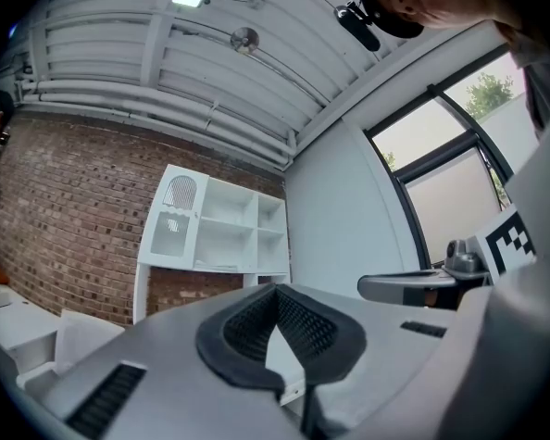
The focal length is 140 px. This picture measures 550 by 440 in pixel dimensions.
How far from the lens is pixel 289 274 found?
1.052m

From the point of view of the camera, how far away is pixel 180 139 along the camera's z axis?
3.845 ft

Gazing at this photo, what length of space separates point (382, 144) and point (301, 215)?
47.29 inches

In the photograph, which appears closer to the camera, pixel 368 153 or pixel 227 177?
pixel 368 153

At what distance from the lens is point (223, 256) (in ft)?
3.410

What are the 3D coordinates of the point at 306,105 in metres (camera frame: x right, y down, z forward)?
(0.356, -1.316, 1.305)

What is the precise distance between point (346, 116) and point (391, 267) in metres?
1.510

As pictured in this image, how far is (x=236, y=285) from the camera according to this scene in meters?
1.085

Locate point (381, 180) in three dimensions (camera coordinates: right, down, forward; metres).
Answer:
(0.792, -0.296, 0.873)

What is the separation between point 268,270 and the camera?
971 millimetres

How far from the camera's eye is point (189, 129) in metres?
1.105

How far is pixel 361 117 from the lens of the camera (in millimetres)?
1138

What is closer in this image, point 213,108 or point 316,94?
point 213,108

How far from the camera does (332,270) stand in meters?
1.079

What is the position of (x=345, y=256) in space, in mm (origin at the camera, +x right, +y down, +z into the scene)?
(558, 286, 1014)

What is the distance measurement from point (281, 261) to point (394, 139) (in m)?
1.660

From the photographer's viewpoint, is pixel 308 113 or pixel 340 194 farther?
pixel 308 113

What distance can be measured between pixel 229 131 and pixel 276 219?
1006 mm

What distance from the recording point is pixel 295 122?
4.976 feet

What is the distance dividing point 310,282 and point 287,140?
1.710 m

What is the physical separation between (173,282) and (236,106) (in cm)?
177.9

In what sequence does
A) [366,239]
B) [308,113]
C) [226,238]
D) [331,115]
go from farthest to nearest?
[308,113], [331,115], [226,238], [366,239]

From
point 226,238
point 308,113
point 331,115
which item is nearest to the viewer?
point 226,238
